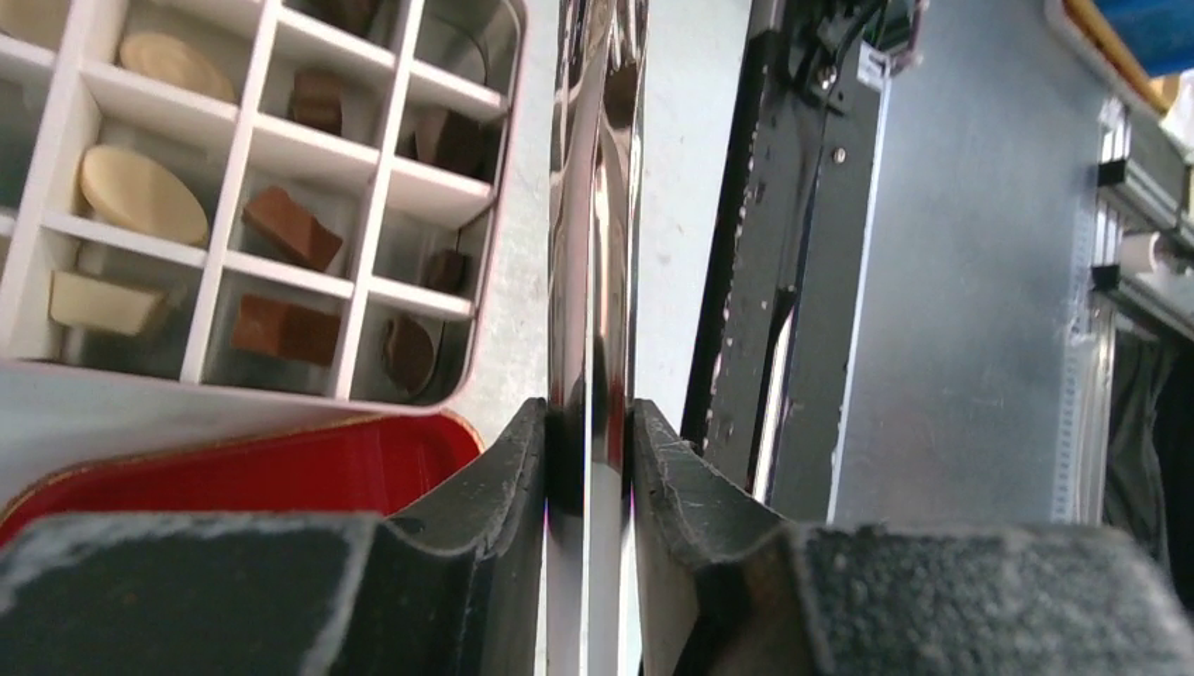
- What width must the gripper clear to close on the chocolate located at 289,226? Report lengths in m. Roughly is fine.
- 0.02m.
